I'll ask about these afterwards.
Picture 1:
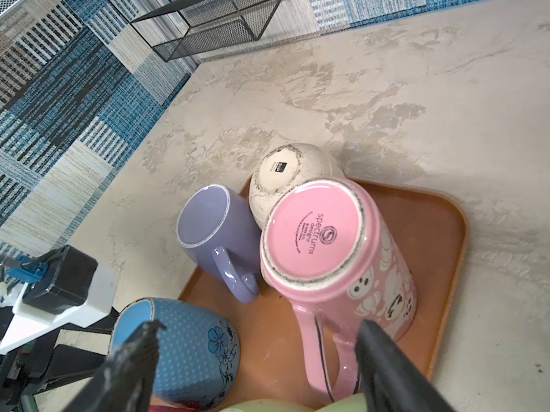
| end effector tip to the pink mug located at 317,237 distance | 11.4 centimeters |
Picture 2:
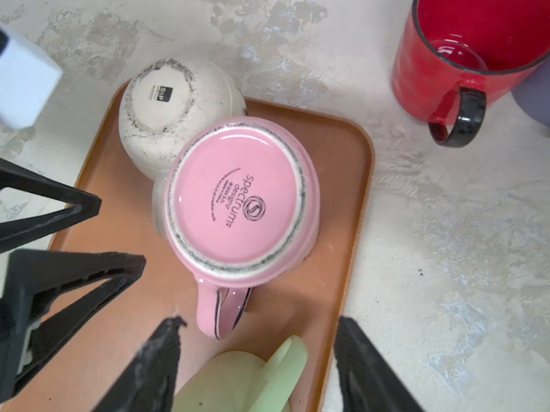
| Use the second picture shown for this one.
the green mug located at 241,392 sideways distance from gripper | left by 0.8 centimeters |
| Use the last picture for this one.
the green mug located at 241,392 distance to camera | 18.3 centimeters |
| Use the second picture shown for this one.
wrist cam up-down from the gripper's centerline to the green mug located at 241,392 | down by 10.9 centimeters |
